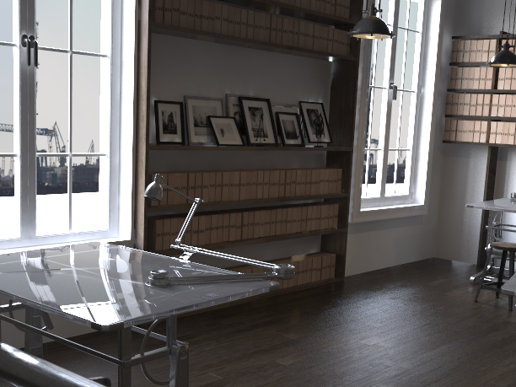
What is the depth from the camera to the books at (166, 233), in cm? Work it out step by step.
Opposite edges: (165, 218), (165, 250)
Actual span parallel to the image plane ≈ 23.5 cm
Span in the image = 250 - 218 = 32 px
Focal length ≈ 750 px
Depth = focal length · actual span / span in the image = 750 · 23.5 / 32 = 550.8 cm
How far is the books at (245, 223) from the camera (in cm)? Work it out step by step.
Opposite edges: (244, 211), (244, 239)
Actual span parallel to the image plane ≈ 23.2 cm
Span in the image = 239 - 211 = 28 px
Depth = focal length · actual span / span in the image = 750 · 23.2 / 28 = 621.4 cm
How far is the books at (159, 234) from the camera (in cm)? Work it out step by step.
Opposite edges: (158, 218), (158, 252)
Actual span parallel to the image plane ≈ 24.5 cm
Span in the image = 252 - 218 = 34 px
Depth = focal length · actual span / span in the image = 750 · 24.5 / 34 = 540.4 cm
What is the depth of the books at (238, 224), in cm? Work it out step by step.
Opposite edges: (238, 211), (238, 240)
Actual span parallel to the image plane ≈ 23.3 cm
Span in the image = 240 - 211 = 29 px
Depth = focal length · actual span / span in the image = 750 · 23.3 / 29 = 602.6 cm
